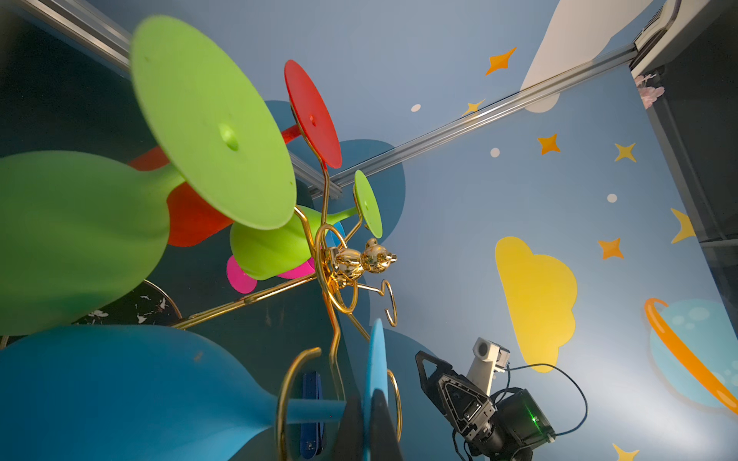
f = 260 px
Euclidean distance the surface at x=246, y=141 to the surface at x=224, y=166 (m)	0.023
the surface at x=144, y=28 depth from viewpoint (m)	0.078
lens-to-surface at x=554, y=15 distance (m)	0.490
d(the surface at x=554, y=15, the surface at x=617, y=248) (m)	0.523
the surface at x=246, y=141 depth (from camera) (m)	0.112
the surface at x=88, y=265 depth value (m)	0.120
